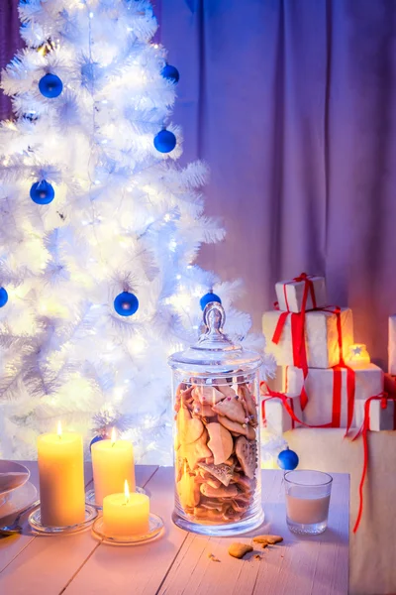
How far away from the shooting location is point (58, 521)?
1109 mm

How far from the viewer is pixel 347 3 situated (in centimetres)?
225

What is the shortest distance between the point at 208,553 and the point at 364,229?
5.07 ft

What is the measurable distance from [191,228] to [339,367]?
641 mm

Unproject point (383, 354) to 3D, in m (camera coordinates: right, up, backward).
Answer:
(0.65, -0.20, -2.36)

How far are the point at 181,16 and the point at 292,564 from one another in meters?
1.98

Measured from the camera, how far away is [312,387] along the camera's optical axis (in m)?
2.09

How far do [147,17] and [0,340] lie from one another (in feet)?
3.13

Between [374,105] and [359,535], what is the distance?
140 cm

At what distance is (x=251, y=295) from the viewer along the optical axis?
2438 millimetres

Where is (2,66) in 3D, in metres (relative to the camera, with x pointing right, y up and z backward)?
(-0.72, 0.85, -2.50)

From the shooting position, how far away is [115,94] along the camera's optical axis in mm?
1866

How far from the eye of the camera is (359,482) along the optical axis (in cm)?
207

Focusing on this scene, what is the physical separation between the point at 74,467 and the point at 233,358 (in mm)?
316

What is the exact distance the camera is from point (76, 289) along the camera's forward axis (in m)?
1.83

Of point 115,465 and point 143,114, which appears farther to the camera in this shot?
point 143,114

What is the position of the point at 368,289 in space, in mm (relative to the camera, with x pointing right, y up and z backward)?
(590, 29, -2342)

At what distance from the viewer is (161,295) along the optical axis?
1.83m

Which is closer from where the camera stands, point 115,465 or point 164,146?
point 115,465

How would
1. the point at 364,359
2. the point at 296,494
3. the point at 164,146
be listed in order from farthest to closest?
the point at 364,359, the point at 164,146, the point at 296,494

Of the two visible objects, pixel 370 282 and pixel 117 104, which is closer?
pixel 117 104

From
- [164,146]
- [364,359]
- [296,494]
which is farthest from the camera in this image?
[364,359]

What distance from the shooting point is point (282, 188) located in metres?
2.38
